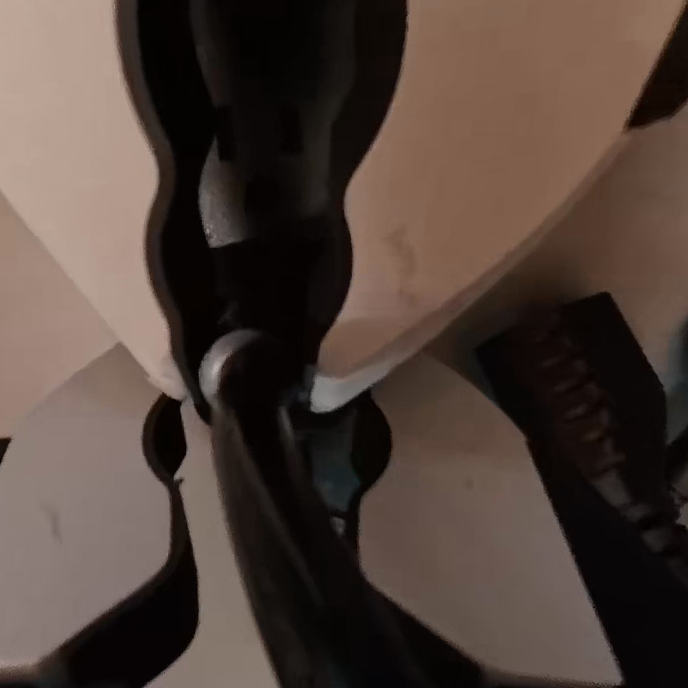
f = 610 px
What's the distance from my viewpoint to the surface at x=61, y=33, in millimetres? It's 54 millimetres away.
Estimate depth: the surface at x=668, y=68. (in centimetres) 5.6 centimetres or so.
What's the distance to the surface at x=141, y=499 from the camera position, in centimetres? 7.7 centimetres.
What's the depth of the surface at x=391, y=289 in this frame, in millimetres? About 71 millimetres from the camera.
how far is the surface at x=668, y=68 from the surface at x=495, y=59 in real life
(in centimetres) Straight line: 1.4 centimetres.
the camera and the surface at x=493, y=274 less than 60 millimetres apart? no
